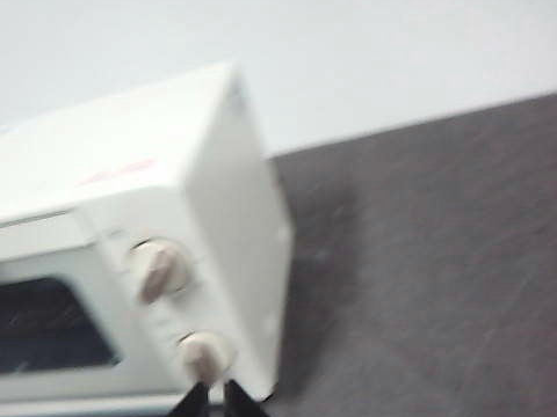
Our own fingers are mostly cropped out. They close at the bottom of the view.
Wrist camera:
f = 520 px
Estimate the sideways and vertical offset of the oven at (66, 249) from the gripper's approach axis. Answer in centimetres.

left: 8.7 centimetres and down: 2.7 centimetres

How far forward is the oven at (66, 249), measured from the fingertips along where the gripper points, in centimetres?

about 18.7 centimetres

